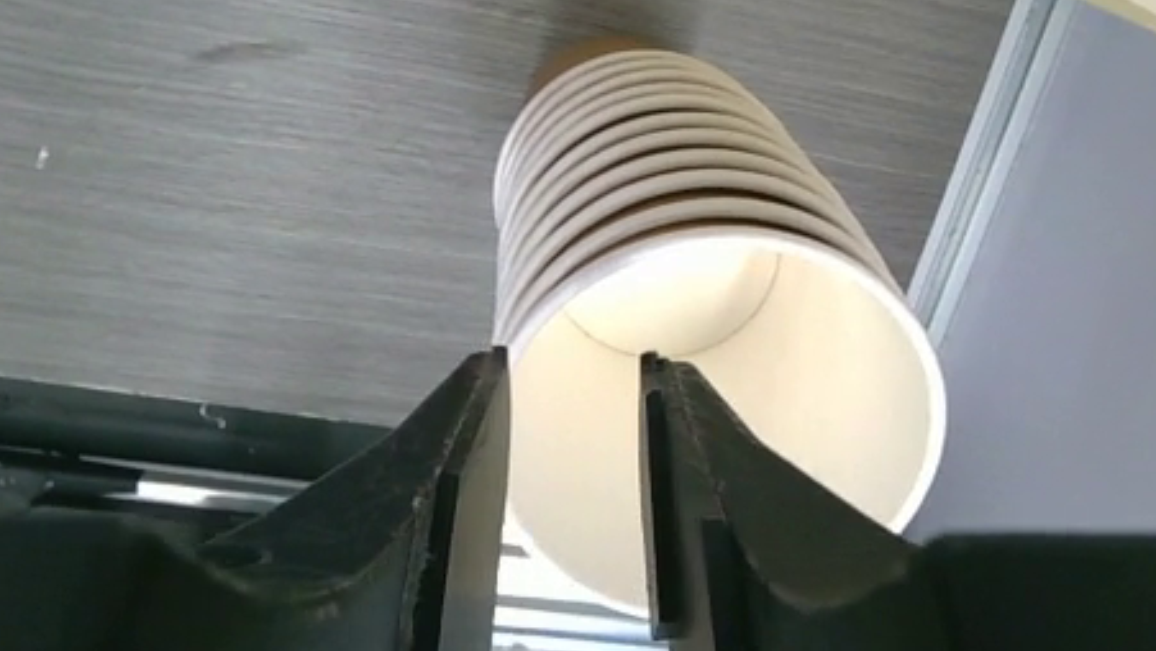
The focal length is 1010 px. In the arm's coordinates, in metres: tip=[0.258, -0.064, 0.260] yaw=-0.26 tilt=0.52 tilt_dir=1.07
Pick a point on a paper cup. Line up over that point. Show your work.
Paper cup: pixel (672, 229)
Spot straight below the gripper: (553, 272)
Offset right in the image ≈ 0.021 m
Offset up in the image ≈ 0.010 m
Image right, in the arm's axes = (cos(yaw), sin(yaw)) = (cos(-0.26), sin(-0.26)) = (0.966, -0.257)
Image up, in the arm's axes = (-sin(yaw), cos(yaw)) = (0.257, 0.966)
Move = offset right × image right + offset up × image up = 0.021 × (0.966, -0.257) + 0.010 × (0.257, 0.966) = (0.023, 0.004) m
New position = tip + move = (0.258, -0.064) + (0.023, 0.004) = (0.281, -0.060) m
Distance to move = √(0.023² + 0.004²) = 0.023 m
Lined up before the move (within 0.02 m)? 0.023 ≥ 0.02, so no
